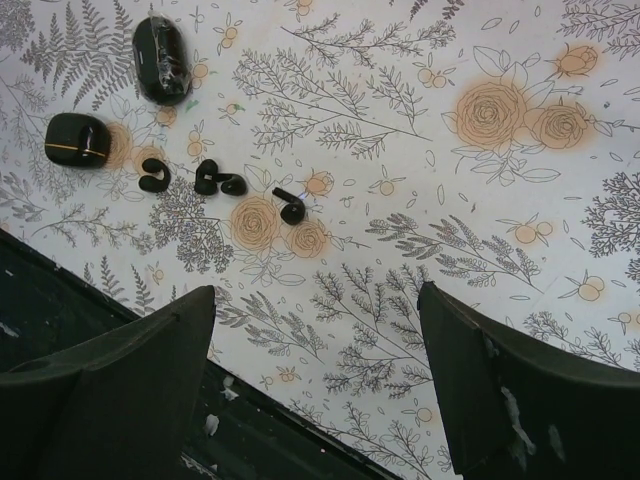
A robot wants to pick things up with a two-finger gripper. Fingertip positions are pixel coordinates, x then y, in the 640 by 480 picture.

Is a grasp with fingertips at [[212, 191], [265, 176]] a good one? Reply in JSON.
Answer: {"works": false, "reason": "finger_hits_object"}

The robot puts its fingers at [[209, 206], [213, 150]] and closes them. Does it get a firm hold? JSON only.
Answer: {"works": true}

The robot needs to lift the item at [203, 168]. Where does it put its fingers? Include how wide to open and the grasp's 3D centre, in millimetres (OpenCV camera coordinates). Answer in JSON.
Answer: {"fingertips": [[221, 211], [222, 145]], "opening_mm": 49, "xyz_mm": [-73, -49, 291]}

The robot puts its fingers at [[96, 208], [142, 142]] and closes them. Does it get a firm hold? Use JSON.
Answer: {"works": false, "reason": "misses"}

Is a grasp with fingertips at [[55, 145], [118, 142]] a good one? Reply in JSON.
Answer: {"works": true}

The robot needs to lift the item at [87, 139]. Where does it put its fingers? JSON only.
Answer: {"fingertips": [[55, 167], [117, 120]]}

